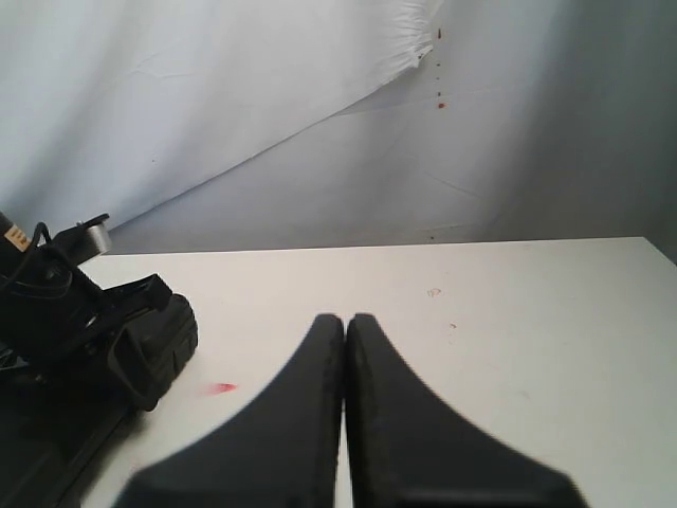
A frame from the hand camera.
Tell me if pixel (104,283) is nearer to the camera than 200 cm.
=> yes
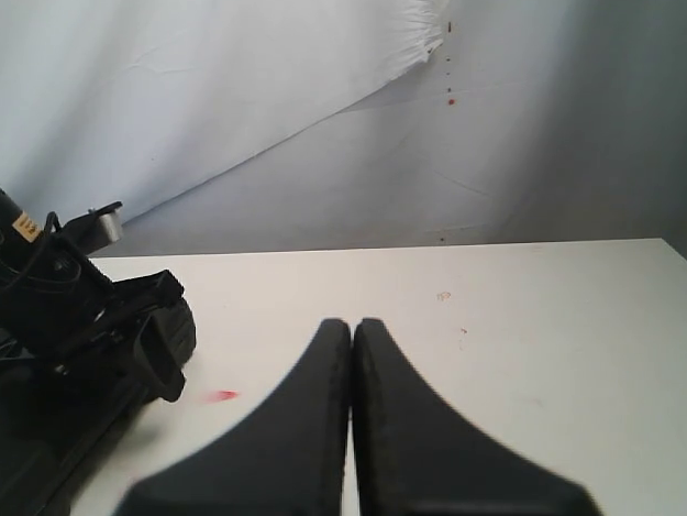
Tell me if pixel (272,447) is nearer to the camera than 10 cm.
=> yes
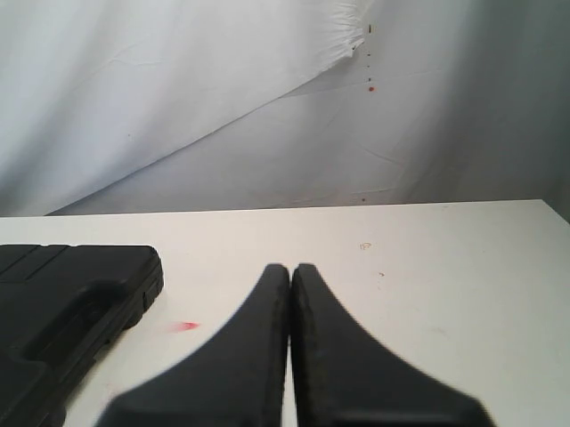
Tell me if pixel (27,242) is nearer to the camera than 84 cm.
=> yes
